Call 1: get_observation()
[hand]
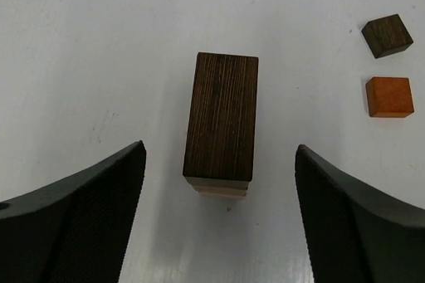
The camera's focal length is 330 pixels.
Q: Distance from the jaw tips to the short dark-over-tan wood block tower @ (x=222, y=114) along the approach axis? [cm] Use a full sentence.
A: The short dark-over-tan wood block tower @ (x=222, y=114) lies ahead of the gripper tips, along the gripper axis, by 1.1 cm.
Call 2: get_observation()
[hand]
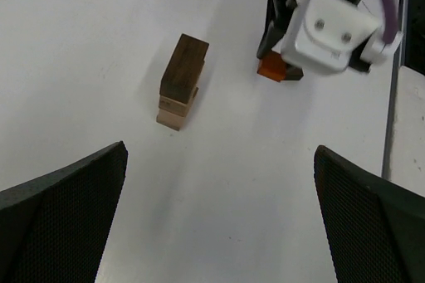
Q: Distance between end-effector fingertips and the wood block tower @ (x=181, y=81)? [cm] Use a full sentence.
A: Measured at the fingertips, my distance to the wood block tower @ (x=181, y=81) is 16.5 cm.
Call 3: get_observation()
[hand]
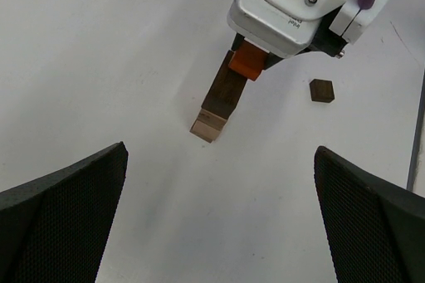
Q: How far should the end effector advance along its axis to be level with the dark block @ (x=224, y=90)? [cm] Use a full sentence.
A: The along-axis distance from the fingertips to the dark block @ (x=224, y=90) works out to 13.3 cm.
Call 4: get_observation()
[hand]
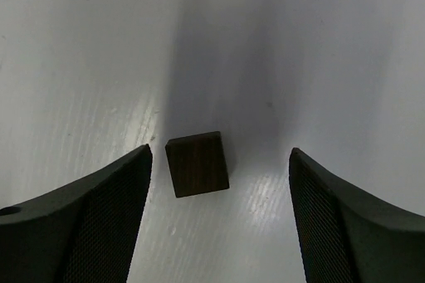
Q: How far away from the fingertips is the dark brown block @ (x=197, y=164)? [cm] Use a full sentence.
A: The gap between the jaw tips and the dark brown block @ (x=197, y=164) is about 2.9 cm.
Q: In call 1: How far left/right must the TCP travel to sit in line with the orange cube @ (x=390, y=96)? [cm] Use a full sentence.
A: The lateral move that lines the hand up with the orange cube @ (x=390, y=96) is 12.8 cm to the right.
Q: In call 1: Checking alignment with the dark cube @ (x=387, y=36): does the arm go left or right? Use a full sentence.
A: Relative to the gripper, the dark cube @ (x=387, y=36) is on the right.
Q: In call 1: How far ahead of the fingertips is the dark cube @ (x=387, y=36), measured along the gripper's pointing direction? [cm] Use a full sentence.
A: Ignoring sideways offset, the dark cube @ (x=387, y=36) is ahead of the fingertips along the gripper's axis by 14.1 cm.
